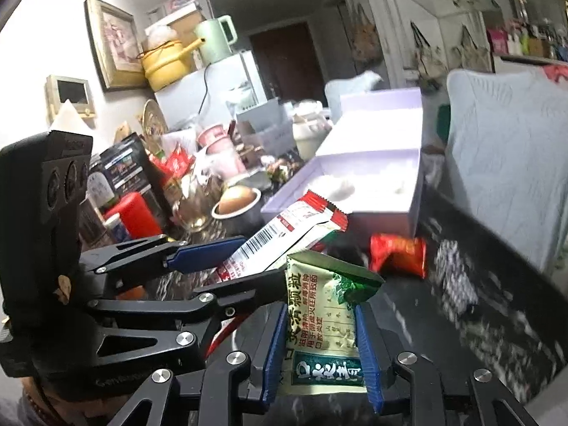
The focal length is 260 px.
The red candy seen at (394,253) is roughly 4.1cm across.
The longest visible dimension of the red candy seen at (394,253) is 6.5cm.
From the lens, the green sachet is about 12.0cm away.
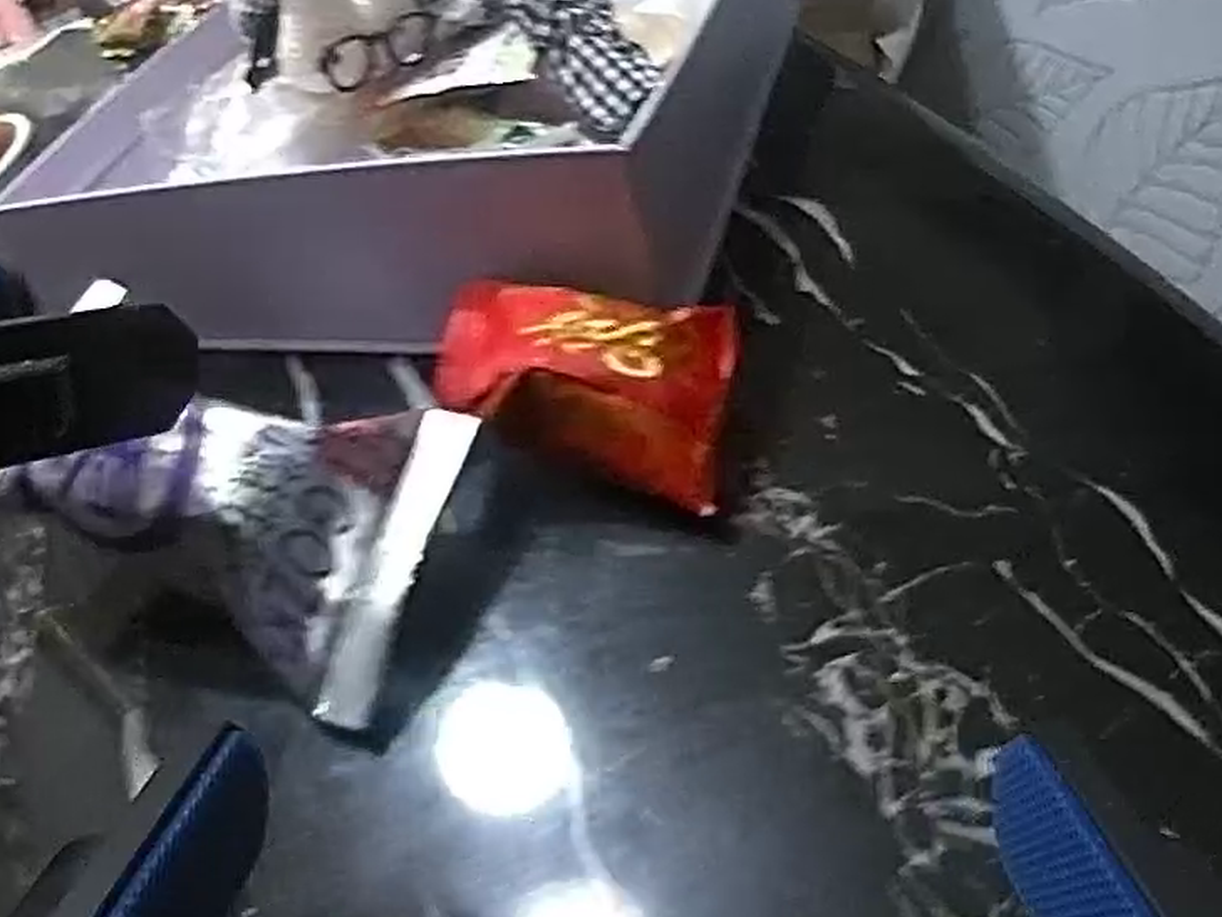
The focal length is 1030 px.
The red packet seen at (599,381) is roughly 3.5cm across.
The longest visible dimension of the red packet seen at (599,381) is 6.4cm.
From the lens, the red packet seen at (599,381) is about 20.7cm away.
